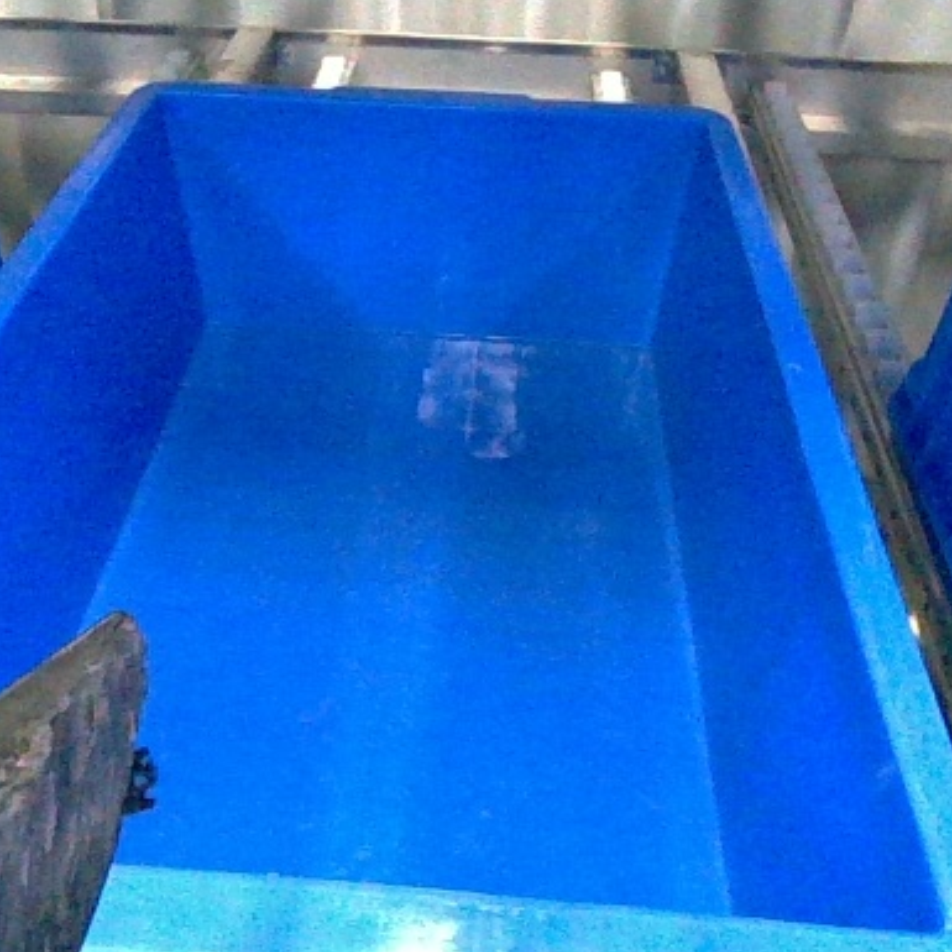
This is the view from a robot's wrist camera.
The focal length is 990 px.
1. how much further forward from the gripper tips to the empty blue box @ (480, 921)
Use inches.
2.3 inches
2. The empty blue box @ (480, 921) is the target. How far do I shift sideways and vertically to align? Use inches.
left: 0.1 inches, down: 5.1 inches
